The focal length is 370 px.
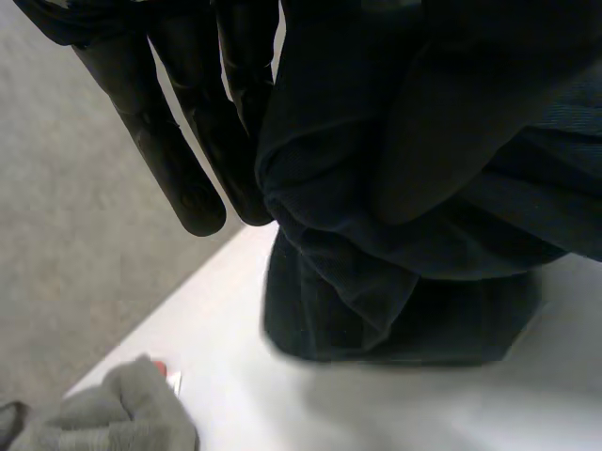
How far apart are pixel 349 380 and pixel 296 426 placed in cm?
5.4

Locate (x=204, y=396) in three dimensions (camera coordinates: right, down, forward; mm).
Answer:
(-99, 171, 373)

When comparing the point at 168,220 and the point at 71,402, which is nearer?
the point at 71,402

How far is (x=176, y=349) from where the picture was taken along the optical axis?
1.571 ft

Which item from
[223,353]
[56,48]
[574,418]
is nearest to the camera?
[574,418]

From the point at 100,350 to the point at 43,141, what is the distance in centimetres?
34.6

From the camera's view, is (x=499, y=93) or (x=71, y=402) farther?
(x=71, y=402)

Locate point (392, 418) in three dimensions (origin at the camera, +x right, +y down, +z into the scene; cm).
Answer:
(6.1, 12.8, 24.7)

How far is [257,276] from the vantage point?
1.675 feet

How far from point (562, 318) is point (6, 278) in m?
0.680

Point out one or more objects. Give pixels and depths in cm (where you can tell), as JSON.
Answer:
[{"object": "garment", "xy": [102, 412], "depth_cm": 33.1}, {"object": "cloth", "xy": [376, 244]}]

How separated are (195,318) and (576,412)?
0.442 meters

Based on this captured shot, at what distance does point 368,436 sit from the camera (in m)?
0.247

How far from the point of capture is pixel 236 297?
1.640ft

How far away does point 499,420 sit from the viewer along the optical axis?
21.2cm

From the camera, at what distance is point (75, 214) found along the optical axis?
22.77 inches

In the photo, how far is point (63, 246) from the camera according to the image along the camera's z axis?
22.59 inches

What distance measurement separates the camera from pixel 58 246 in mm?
571
